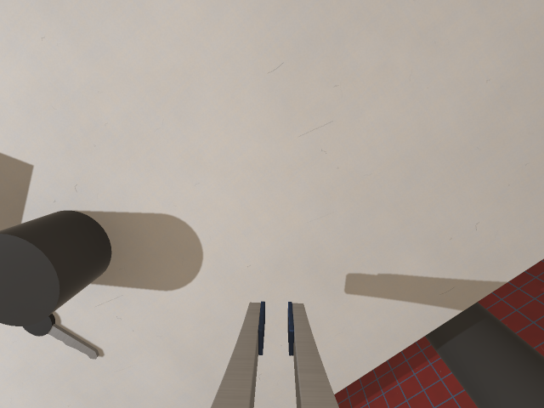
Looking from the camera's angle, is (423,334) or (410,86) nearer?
(410,86)

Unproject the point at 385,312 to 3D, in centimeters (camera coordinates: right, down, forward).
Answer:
(6.9, 6.6, 17.8)

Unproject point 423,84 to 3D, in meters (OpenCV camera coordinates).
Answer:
(0.077, -0.061, 0.150)

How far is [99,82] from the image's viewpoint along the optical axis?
15.3cm

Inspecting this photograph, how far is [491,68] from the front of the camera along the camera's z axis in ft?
0.484

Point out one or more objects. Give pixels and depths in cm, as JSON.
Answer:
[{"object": "cylinder", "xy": [48, 264], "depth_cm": 13.0}, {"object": "key", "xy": [61, 336], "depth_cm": 18.4}]

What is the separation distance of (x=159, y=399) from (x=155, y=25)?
225mm

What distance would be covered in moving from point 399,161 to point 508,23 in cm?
8.2

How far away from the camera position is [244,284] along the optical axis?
176 millimetres

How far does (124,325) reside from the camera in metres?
0.184

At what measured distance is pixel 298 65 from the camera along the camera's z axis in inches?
5.87

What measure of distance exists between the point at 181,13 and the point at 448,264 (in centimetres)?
19.7

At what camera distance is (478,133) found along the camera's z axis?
6.08 inches

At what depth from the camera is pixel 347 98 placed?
0.499 feet

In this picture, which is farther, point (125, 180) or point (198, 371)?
point (198, 371)

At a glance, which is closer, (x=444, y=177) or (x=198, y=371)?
(x=444, y=177)

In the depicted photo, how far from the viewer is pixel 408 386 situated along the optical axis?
52.5 cm

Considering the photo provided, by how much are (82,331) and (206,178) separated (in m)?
0.128
